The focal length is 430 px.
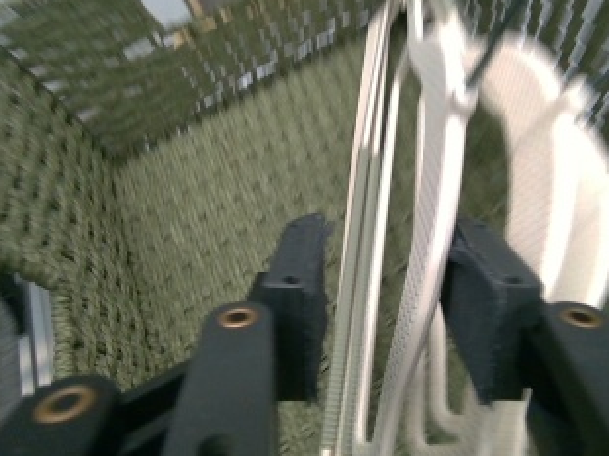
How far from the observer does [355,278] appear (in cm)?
22.8

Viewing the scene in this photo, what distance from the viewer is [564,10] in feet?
0.563

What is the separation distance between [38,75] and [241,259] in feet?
0.526

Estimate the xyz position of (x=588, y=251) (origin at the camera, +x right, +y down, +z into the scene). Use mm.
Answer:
(67, 6, 94)

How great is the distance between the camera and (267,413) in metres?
0.052

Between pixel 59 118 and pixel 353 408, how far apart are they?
0.239 metres

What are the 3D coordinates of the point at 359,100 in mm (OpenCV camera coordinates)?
(37, -86, 285)

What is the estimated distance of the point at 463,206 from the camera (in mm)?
229

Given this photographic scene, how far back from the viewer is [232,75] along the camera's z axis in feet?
1.007

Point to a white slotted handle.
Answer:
(435,216)

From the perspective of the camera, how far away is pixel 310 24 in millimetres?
302

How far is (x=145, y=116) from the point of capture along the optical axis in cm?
30.4

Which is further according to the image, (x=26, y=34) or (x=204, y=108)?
(x=204, y=108)

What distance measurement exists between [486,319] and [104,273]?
0.213m

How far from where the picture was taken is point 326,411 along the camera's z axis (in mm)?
202

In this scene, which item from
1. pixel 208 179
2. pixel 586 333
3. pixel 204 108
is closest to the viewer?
pixel 586 333

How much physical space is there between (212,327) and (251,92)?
0.899ft

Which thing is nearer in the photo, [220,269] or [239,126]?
[220,269]
